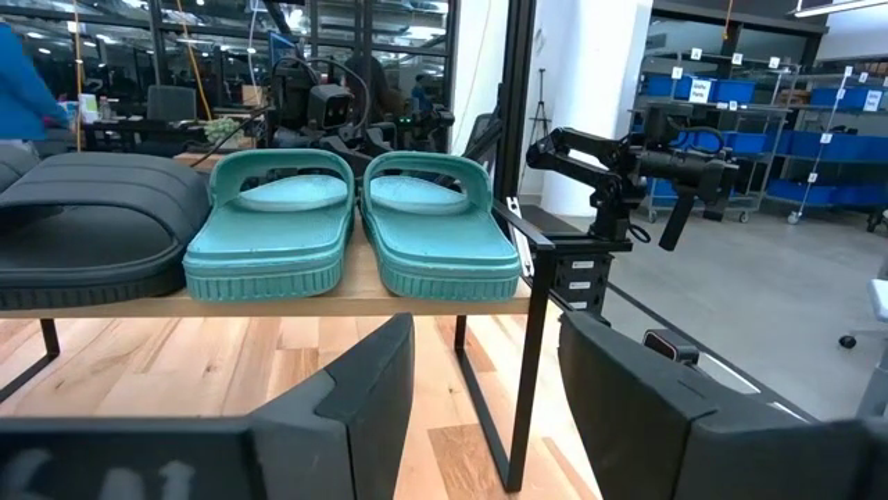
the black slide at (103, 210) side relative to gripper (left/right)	left
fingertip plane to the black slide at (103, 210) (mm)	140
